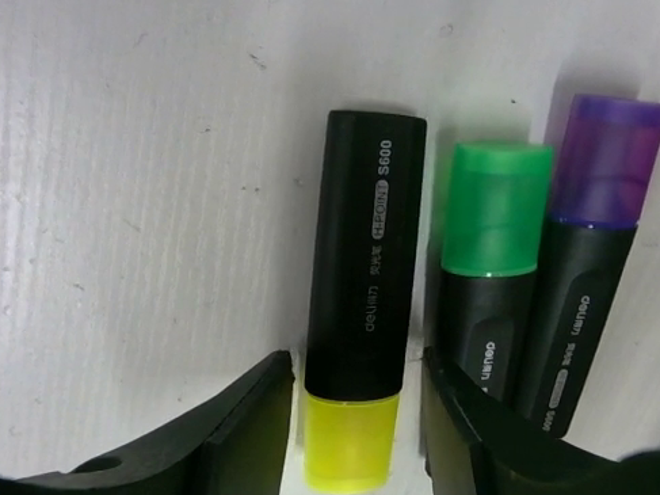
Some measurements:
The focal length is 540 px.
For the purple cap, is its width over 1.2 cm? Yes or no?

Yes.

